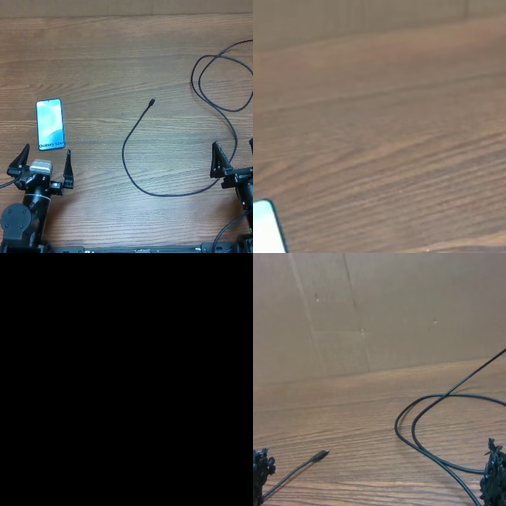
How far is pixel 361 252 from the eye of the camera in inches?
12.39

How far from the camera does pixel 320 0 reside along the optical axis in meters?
0.594

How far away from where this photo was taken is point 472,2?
0.655 m

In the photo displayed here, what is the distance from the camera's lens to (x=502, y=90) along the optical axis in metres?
0.490

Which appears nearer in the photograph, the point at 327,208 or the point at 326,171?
the point at 327,208

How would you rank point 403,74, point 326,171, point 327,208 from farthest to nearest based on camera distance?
1. point 403,74
2. point 326,171
3. point 327,208

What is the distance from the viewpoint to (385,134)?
1.414 ft

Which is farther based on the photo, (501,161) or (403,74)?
(403,74)

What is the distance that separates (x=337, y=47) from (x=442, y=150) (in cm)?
24.9

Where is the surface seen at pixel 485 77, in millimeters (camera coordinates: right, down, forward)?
(111, -53, 515)

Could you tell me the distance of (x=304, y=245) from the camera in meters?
0.319

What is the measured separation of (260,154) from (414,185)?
14.0 cm

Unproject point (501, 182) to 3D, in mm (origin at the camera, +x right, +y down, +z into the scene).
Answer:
(90, 42, 372)

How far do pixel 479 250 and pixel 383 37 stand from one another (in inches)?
14.32

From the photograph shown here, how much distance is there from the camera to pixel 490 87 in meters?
0.497

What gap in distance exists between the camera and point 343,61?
56.3 cm

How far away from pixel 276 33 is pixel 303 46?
0.131 ft

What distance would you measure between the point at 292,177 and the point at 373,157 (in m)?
0.072

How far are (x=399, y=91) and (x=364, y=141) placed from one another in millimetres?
98

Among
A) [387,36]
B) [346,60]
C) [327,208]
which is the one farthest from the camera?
[387,36]

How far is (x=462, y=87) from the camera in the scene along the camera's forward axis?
49.9 centimetres

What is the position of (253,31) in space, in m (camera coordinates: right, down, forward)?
(-0.166, -0.125, 0.589)

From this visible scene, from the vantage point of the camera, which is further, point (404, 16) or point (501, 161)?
point (404, 16)
